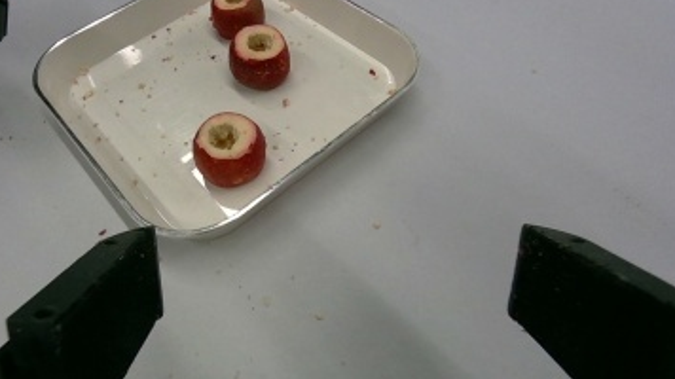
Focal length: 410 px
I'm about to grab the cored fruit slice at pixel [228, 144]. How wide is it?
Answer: 2.8 centimeters
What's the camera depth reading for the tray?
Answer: 21.8 centimeters
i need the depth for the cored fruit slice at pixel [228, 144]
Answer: 17.5 centimeters
